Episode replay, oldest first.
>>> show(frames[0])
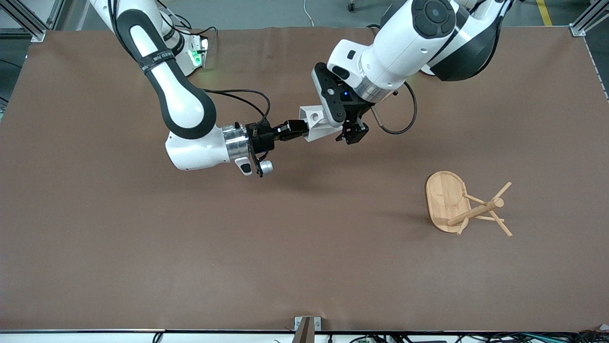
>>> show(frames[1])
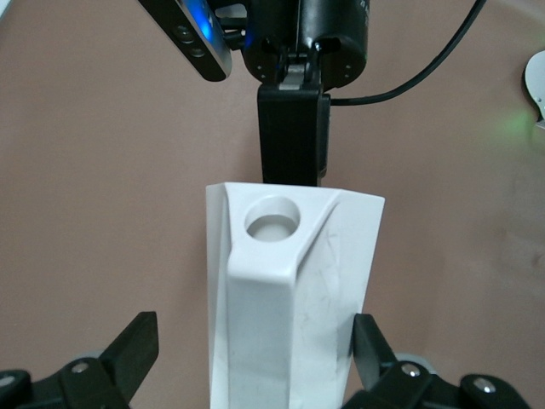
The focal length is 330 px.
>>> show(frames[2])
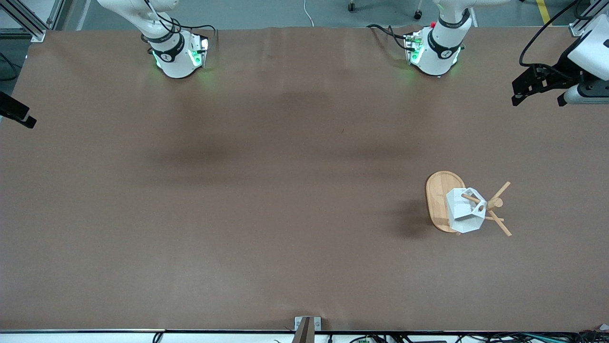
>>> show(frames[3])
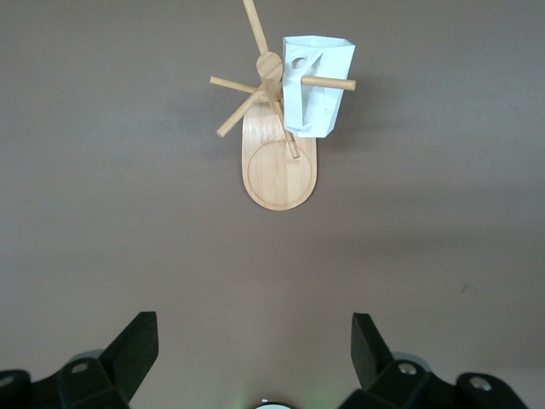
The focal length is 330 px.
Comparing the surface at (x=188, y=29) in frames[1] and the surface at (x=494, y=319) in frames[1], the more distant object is the surface at (x=494, y=319) in frames[1].
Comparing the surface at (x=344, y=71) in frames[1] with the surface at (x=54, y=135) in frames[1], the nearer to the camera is the surface at (x=344, y=71) in frames[1].
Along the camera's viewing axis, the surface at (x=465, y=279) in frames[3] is 63.8 cm out.
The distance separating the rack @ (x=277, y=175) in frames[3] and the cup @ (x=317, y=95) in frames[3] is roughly 24.7 cm.
